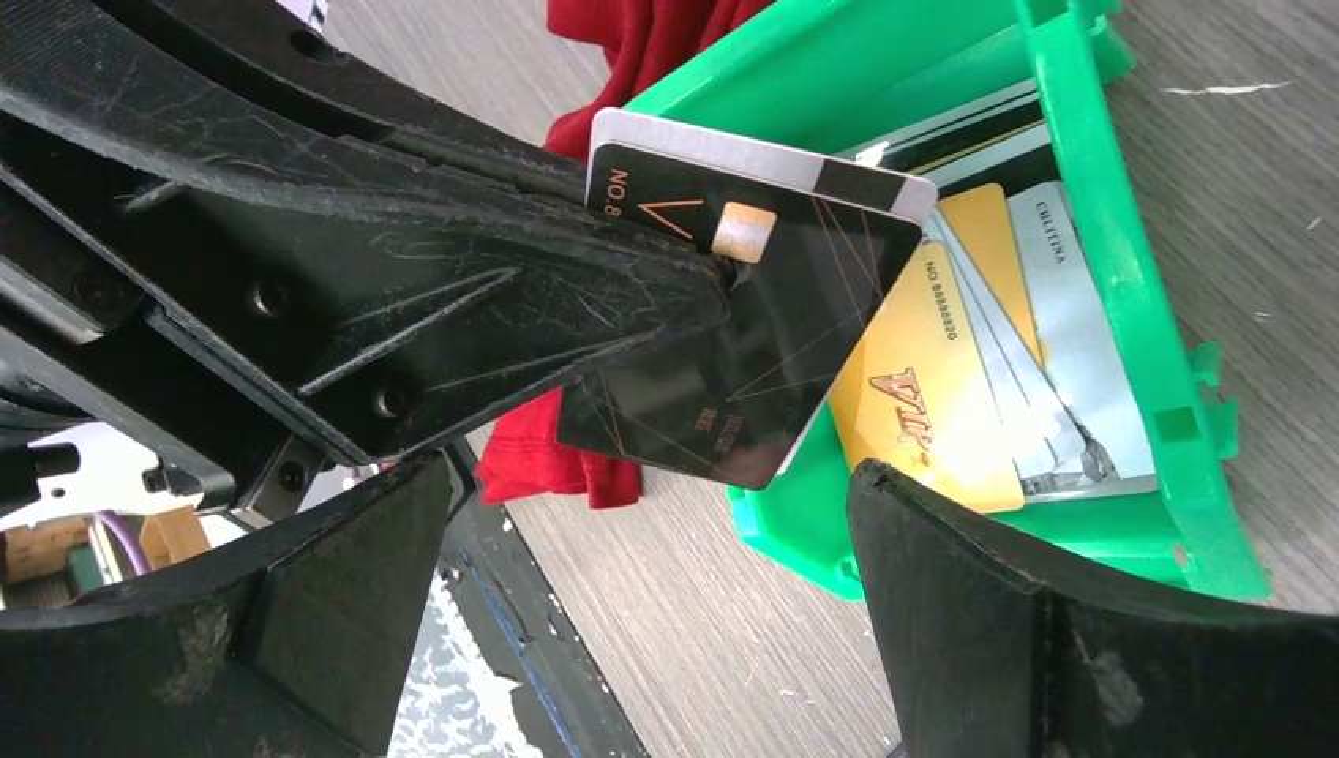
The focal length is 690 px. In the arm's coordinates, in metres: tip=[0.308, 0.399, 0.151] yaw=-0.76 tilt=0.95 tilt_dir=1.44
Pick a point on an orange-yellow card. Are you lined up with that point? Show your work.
Orange-yellow card: at (913, 401)
Where the gripper would land if it went straight down: (677, 460)
Gap right in the image ≈ 0.021 m
Gap up in the image ≈ 0.002 m
Image right, in the arm's axes = (cos(yaw), sin(yaw)) = (cos(-0.76), sin(-0.76)) = (0.725, -0.689)
Image up, in the arm's axes = (-sin(yaw), cos(yaw)) = (0.689, 0.725)
Move = gap right × image right + gap up × image up = 0.021 × (0.725, -0.689) + 0.002 × (0.689, 0.725) = (0.017, -0.013) m
New position = tip + move = (0.308, 0.399) + (0.017, -0.013) = (0.325, 0.386) m
Distance to move = √(0.017² + (-0.013)²) = 0.021 m
Lined up (within 0.02 m)? 0.021 ≥ 0.02, so no
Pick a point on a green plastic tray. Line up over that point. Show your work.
Green plastic tray: at (834, 70)
Where the gripper would land if it went straight down: (677, 460)
Gap right in the image ≈ 0.000 m
Gap up in the image ≈ 0.101 m
Image right, in the arm's axes = (cos(yaw), sin(yaw)) = (cos(-0.76), sin(-0.76)) = (0.725, -0.689)
Image up, in the arm's axes = (-sin(yaw), cos(yaw)) = (0.689, 0.725)
Move = gap right × image right + gap up × image up = 0.000 × (0.725, -0.689) + 0.101 × (0.689, 0.725) = (0.070, 0.073) m
New position = tip + move = (0.308, 0.399) + (0.070, 0.073) = (0.378, 0.472) m
Distance to move = √(0.070² + 0.073²) = 0.101 m
Lined up already (within 0.02 m)? 0.101 ≥ 0.02, so no
